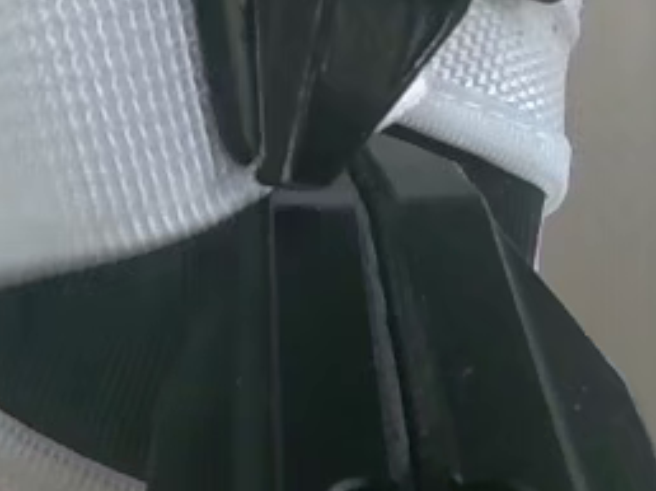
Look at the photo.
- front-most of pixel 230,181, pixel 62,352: pixel 230,181
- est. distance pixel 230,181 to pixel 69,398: 3 cm
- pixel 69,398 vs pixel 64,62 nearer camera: pixel 64,62
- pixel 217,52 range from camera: 7 cm
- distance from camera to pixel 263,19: 7 cm
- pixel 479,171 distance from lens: 12 cm
